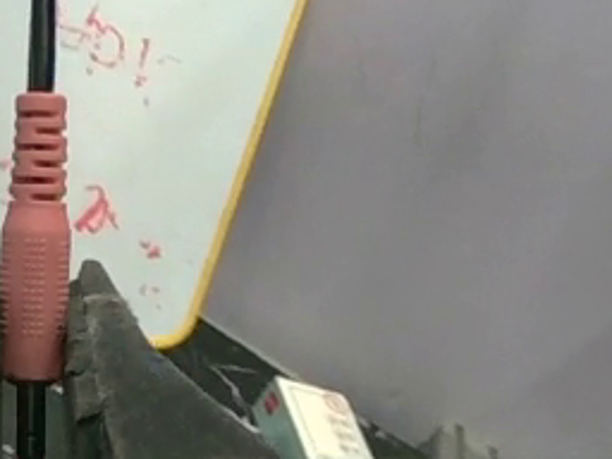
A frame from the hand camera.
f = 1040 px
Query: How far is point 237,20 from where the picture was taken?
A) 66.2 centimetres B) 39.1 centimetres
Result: A)
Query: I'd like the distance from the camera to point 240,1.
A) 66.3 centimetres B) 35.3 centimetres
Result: A)
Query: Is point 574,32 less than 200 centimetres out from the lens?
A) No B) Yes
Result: B)
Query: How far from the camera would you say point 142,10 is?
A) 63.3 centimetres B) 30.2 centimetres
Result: A)
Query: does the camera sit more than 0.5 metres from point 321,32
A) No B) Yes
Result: B)
